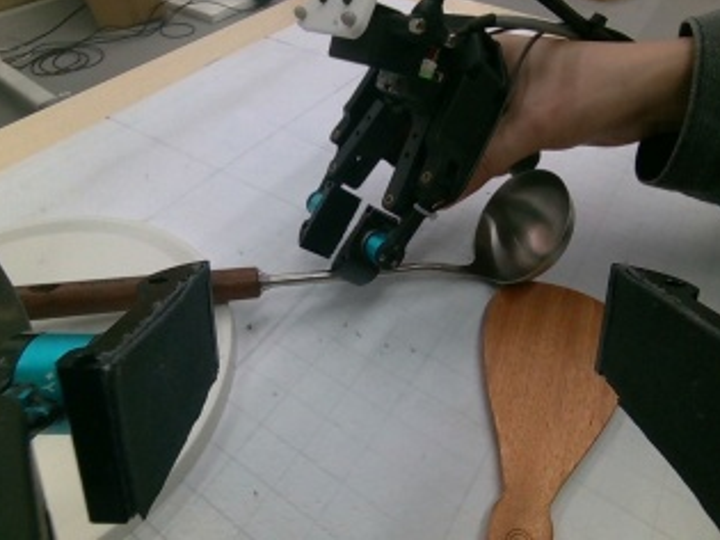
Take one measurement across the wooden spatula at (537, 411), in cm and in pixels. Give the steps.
Physical span ≈ 5.6 cm
Opposite edges: (494, 412), (610, 410)
Span in the image = √((610 - 494)² + (412 - 410)²) = 116 px
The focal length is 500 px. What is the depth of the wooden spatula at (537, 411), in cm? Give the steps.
Distance from the camera = focal length × physical span / span in the image = 500 × 5.6 / 116 = 24.1 cm
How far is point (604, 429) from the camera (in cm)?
23.7
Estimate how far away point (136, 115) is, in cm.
41.7
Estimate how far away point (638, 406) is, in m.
0.088
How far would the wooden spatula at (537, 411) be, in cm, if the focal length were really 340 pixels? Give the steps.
Distance from the camera = focal length × physical span / span in the image = 340 × 5.6 / 116 = 16.4 cm
